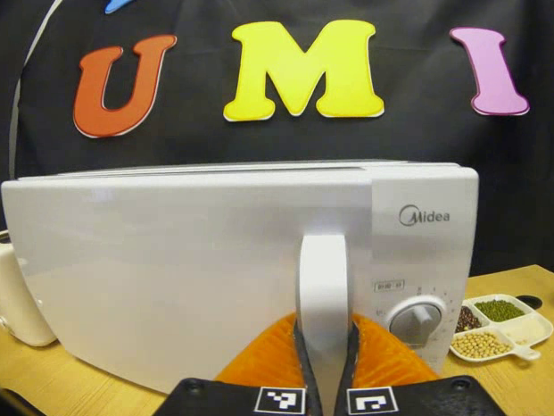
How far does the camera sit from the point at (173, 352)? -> 181 mm
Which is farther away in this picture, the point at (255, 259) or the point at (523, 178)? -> the point at (523, 178)
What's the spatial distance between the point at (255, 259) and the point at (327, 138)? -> 432 mm
